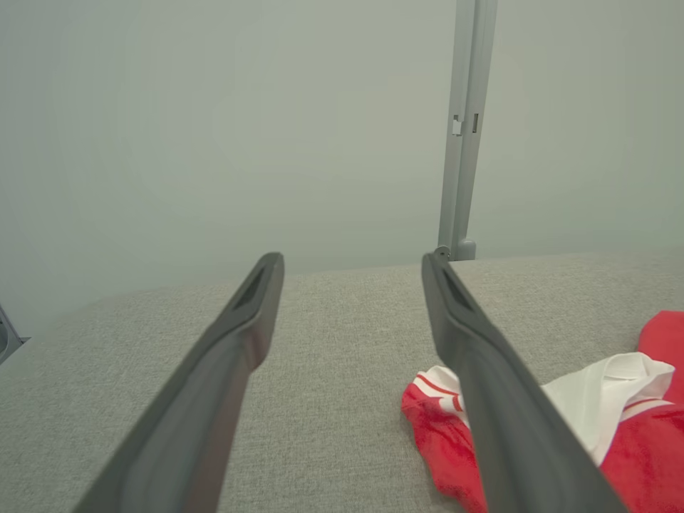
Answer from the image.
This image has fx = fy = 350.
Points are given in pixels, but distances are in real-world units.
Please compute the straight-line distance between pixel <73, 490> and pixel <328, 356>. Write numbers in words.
eighteen centimetres
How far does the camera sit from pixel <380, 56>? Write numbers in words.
fifty-six centimetres
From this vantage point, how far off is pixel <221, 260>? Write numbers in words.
seventy-one centimetres
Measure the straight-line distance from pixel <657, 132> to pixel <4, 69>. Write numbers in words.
one hundred seventeen centimetres
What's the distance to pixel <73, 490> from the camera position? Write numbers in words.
twenty-one centimetres
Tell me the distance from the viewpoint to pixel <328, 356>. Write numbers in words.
twenty-nine centimetres
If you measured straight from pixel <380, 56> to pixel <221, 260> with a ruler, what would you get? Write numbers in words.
forty-eight centimetres
